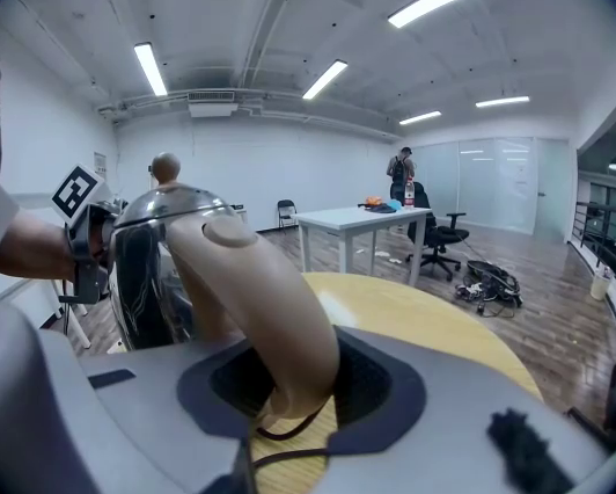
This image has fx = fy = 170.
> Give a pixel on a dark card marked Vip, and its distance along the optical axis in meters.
I can't find the dark card marked Vip in this picture.
